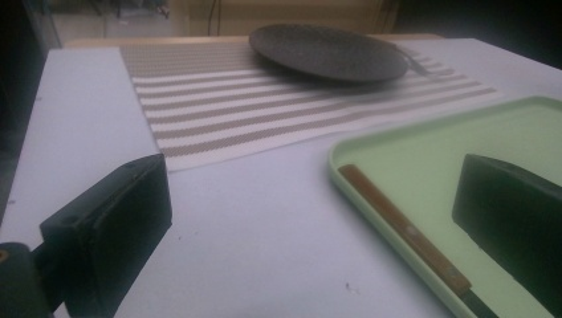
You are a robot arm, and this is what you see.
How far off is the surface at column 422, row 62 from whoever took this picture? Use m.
0.465 m
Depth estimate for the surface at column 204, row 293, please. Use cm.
13.5 cm
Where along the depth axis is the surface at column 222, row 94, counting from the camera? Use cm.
28.8 cm
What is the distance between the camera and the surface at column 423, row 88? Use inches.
14.9 in
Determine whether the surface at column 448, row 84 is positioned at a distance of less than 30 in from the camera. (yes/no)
yes
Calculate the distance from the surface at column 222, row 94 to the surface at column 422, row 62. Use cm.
35.1 cm
